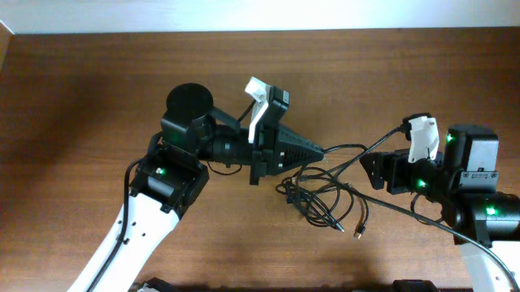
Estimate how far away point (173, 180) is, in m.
0.477
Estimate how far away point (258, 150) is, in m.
0.480
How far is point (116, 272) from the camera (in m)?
0.424
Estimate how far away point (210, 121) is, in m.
0.466
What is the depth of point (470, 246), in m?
0.459
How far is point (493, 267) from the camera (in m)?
0.432
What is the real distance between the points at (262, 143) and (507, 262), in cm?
32.2
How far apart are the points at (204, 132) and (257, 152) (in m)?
0.073
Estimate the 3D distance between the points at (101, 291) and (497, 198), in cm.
48.8
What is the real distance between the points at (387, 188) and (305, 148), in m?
0.193
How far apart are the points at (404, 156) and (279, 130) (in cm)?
22.6
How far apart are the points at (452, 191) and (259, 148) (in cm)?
27.2
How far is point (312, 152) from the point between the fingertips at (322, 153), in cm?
1.8
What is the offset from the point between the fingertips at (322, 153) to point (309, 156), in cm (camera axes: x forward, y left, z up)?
-0.2, 1.8, -0.5
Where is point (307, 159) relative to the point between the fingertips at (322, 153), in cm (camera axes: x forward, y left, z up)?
-0.3, 2.1, -0.8
